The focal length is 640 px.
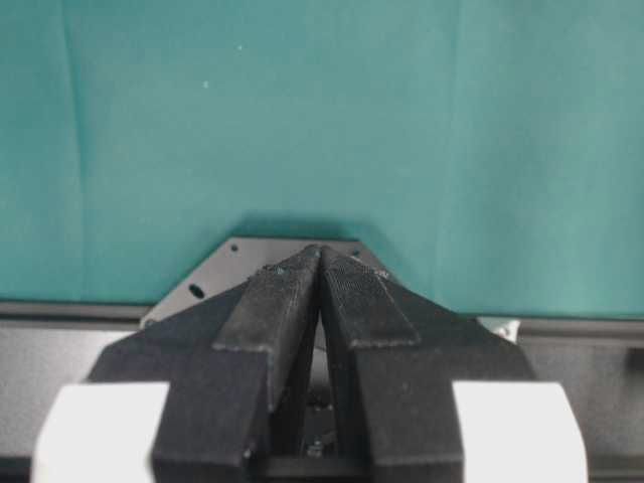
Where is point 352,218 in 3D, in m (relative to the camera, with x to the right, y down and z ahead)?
(0.030, -0.014, 0.465)

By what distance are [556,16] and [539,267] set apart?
0.582 feet

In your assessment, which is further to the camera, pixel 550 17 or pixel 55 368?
pixel 55 368

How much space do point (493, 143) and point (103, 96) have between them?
0.896 ft

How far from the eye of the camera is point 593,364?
19.61 inches

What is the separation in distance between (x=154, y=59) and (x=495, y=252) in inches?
10.96

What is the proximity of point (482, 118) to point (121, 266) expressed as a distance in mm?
281

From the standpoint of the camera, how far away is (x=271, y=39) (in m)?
0.430

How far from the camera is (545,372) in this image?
19.64 inches

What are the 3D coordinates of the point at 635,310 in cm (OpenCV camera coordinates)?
(24.9, 5.5, 48.8)

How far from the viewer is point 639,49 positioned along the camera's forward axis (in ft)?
1.428

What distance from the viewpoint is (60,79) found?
43.4 centimetres

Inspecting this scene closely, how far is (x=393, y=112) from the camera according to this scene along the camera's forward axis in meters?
0.444

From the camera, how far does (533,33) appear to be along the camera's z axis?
0.431 metres

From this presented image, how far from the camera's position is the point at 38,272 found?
1.550ft

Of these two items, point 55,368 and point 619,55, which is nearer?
point 619,55

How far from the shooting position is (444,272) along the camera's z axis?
0.477 m

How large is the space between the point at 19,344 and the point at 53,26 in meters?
0.237

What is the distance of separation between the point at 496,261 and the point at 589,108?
125mm

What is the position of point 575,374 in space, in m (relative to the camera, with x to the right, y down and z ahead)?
(0.207, 0.107, 0.500)
